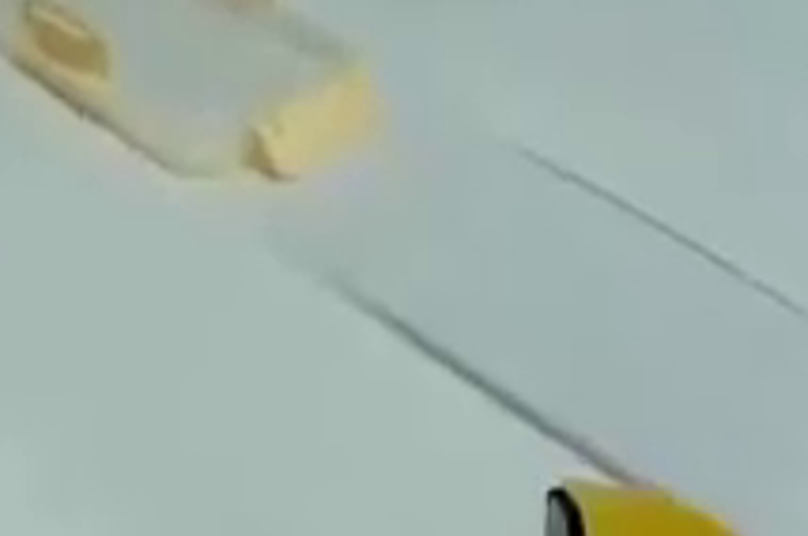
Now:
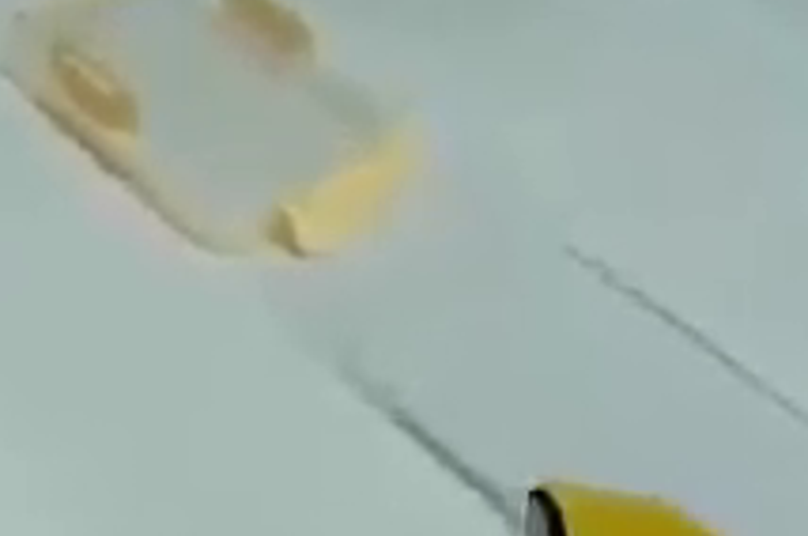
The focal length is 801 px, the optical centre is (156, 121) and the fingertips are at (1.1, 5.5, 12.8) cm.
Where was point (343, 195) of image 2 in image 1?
[314, 120]
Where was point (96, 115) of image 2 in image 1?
[67, 62]
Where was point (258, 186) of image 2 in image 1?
[230, 116]
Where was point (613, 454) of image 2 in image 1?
[609, 350]
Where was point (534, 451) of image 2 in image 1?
[528, 349]
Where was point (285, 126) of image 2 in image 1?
[250, 60]
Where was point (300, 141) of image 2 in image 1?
[267, 73]
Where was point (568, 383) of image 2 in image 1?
[556, 285]
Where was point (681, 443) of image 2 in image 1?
[676, 338]
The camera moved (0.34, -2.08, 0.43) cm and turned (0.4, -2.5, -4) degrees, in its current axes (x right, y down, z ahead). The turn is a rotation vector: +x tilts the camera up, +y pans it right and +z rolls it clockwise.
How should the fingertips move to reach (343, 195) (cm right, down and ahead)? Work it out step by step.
Same point in image 1: (314, 120)
Lens distortion: small
Without the rotation = (314, 120) rotated by (-0.4, 2.5, 4) degrees = (350, 138)
Disparity in y = 138 - 195 = -57 px
Pixels from centre = 138 - 121 = 17 px
Depth = (focal length * move down - pixels from centre * move ahead) / disparity = (801 * (-2.08) - 17 * 0.43) / (-57) = (-1666.08 - 7.31) / (-57) = -1673.39 / (-57) = 29.4 cm
Right of the camera = (x - centre x) * depth / focal length = (343 - 156) * 29.4 / 801 = 6.9 cm
Down from the camera = (y - centre y) * depth / focal length = (195 - 121) * 29.4 / 801 = 2.7 cm
From the fingertips = (right, down, depth) - fingertips = (6.9, 2.7, 29.4) - (1.1, 5.5, 12.8) = (5.8, -2.8, 16.6) cm
Between the fingers? no
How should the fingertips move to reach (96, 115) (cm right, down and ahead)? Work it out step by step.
Same point in image 1: (67, 62)
Lens distortion: small
Without the rotation = (67, 62) rotated by (-0.4, 2.5, 4) degrees = (106, 63)
Disparity in y = 63 - 115 = -52 px
Pixels from centre = 63 - 121 = -58 px
Depth = (focal length * move down - pixels from centre * move ahead) / disparity = (801 * (-2.08) - (-58) * 0.43) / (-52) = (-1666.08 - (-24.94)) / (-52) = -1641.14 / (-52) = 31.6 cm
Right of the camera = (x - centre x) * depth / focal length = (96 - 156) * 31.6 / 801 = -2.4 cm
Down from the camera = (y - centre y) * depth / focal length = (115 - 121) * 31.6 / 801 = -0.2 cm
From the fingertips = (right, down, depth) - fingertips = (-2.4, -0.2, 31.6) - (1.1, 5.5, 12.8) = (-3.5, -5.7, 18.8) cm
Between the fingers? no
